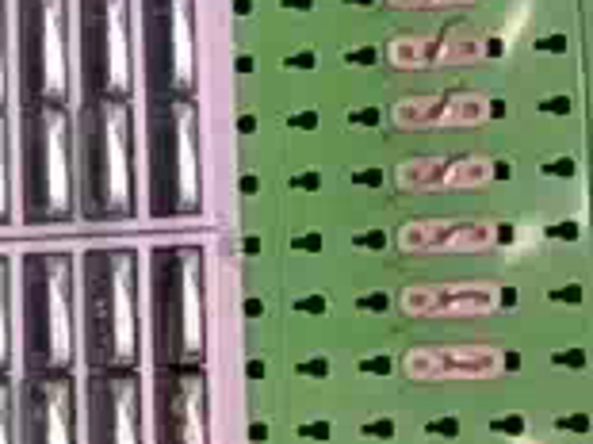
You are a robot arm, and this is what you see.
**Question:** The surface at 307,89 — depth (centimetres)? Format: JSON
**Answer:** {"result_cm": 68.6}

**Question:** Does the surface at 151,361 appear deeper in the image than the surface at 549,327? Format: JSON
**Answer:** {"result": false}

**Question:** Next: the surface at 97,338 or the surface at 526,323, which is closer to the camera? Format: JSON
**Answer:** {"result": "surface at 97,338"}

